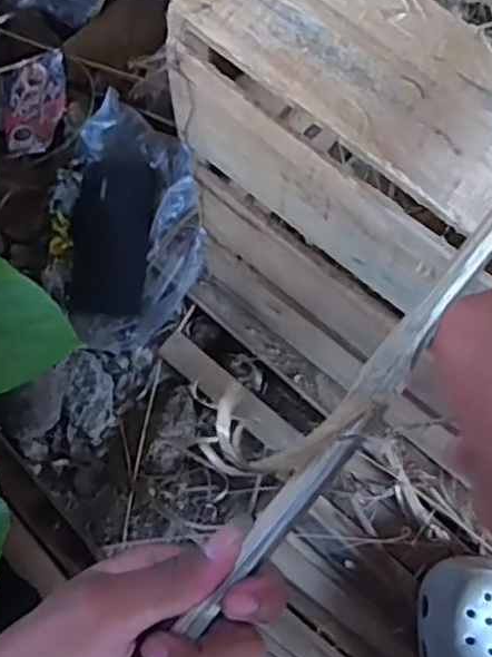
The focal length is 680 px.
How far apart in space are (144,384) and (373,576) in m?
0.296

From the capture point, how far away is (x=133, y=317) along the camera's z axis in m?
0.727

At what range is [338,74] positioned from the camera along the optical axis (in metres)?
0.358

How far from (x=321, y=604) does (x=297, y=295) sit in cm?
30.6

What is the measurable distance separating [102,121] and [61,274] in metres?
0.165

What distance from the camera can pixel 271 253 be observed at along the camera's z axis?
0.523 meters

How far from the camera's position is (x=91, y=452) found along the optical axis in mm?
690

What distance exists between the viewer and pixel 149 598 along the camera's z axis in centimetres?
25.2

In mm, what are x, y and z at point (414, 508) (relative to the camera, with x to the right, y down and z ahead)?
(159, 170, 636)

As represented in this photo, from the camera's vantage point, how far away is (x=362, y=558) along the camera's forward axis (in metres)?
0.630

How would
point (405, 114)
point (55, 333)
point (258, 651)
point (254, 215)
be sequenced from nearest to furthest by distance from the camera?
point (258, 651)
point (405, 114)
point (55, 333)
point (254, 215)

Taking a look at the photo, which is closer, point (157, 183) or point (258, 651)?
point (258, 651)

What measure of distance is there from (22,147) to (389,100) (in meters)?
0.535

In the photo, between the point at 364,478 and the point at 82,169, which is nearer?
the point at 364,478

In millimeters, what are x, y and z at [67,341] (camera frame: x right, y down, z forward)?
(-115, 8, 441)

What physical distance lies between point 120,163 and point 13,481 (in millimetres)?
346

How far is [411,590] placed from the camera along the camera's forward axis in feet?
2.041

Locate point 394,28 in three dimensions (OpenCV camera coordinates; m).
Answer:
(0.077, -0.155, 0.362)

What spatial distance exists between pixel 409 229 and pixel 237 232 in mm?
202

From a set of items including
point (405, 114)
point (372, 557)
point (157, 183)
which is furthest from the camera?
point (157, 183)

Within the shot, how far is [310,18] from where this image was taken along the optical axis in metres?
0.366

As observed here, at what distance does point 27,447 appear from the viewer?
682 millimetres

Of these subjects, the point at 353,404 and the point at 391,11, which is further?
the point at 391,11
